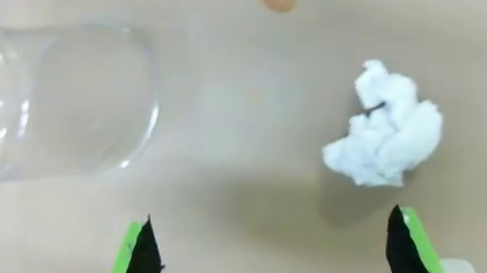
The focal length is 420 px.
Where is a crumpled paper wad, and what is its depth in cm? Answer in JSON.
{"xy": [385, 125], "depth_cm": 18.8}
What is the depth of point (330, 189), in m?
0.23
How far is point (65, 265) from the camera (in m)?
0.24
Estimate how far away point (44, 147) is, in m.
0.15
